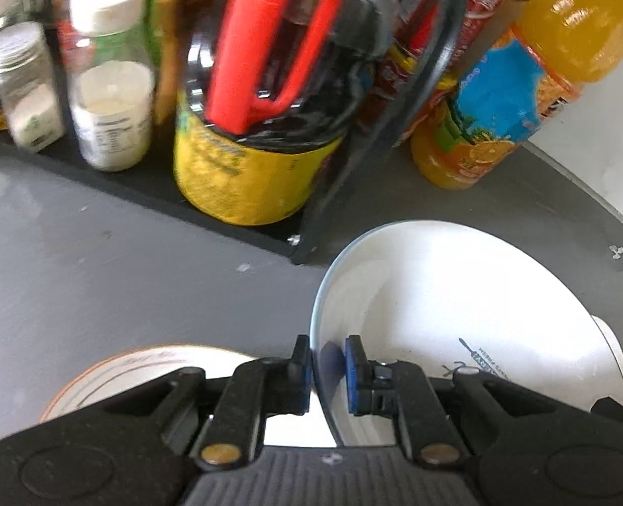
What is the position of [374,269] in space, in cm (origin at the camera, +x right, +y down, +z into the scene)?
(3.0, 0.8, 17.7)

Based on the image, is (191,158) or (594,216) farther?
(594,216)

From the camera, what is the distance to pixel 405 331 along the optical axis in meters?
0.18

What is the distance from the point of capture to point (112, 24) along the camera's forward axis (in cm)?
14.2

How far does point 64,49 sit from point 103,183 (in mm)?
97

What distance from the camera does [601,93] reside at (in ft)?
0.87

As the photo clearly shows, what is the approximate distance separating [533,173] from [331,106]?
0.32 m

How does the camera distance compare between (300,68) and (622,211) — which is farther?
(622,211)

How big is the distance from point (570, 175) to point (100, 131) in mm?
476

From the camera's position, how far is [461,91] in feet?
0.87

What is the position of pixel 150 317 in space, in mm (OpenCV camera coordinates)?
(-101, 40, 217)

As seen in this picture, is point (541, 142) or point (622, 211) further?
point (622, 211)

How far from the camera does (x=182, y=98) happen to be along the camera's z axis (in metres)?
0.17

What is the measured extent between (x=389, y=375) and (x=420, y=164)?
270 millimetres

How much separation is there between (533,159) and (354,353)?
1.189ft

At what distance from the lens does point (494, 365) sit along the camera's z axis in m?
0.18

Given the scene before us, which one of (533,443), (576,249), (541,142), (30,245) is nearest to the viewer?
(533,443)

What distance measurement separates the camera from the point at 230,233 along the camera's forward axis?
0.24 m

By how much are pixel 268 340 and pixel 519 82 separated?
0.822 ft

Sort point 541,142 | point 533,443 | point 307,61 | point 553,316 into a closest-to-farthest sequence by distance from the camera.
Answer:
point 533,443, point 307,61, point 553,316, point 541,142

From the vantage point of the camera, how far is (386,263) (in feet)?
0.59

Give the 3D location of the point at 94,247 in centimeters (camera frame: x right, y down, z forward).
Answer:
(-14.4, -0.4, 21.9)

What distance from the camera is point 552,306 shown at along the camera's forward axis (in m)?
0.18
